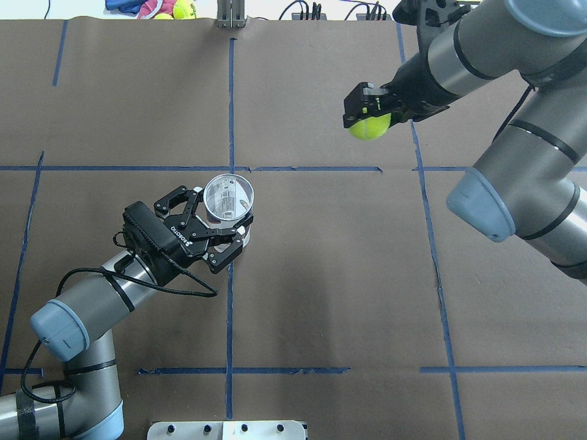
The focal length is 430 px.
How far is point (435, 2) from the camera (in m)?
0.50
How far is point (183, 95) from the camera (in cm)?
95.8
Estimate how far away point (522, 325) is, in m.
0.79
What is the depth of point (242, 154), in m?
0.91
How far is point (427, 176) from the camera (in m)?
0.90
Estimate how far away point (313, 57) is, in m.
1.00
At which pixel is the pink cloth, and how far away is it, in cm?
(167, 6), 115.4 cm
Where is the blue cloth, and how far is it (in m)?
(126, 7), 1.178 m
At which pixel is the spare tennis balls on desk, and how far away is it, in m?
(183, 9), 1.113 m
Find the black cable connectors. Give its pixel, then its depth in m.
(314, 13), 1.115 m
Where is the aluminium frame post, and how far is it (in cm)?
(230, 13), 99.1 cm
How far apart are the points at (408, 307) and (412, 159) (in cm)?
31.4
